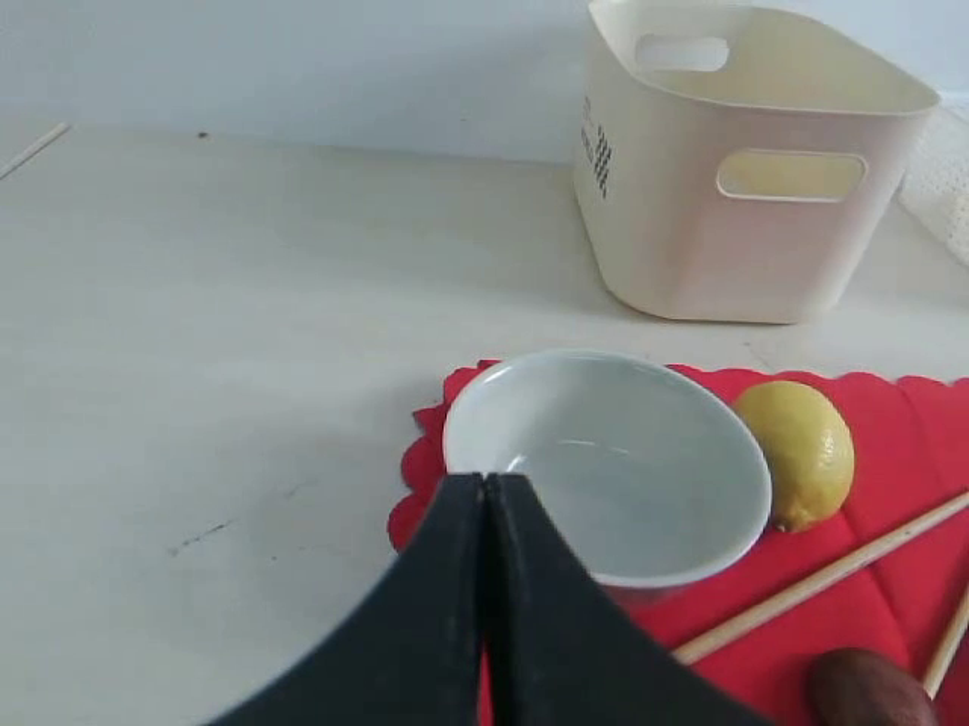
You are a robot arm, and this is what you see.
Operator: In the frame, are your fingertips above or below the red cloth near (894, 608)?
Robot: Above
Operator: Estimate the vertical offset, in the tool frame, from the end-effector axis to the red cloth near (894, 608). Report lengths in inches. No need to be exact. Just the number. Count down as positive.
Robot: 5
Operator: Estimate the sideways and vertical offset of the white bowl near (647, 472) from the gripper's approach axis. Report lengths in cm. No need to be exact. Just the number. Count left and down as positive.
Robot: -7, 11
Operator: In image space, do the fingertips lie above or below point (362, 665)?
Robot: Above
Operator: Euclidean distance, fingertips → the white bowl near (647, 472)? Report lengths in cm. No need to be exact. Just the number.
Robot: 23
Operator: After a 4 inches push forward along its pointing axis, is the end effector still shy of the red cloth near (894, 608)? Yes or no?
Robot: Yes
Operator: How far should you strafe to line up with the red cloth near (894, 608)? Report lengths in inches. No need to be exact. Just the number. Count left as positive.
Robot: -6
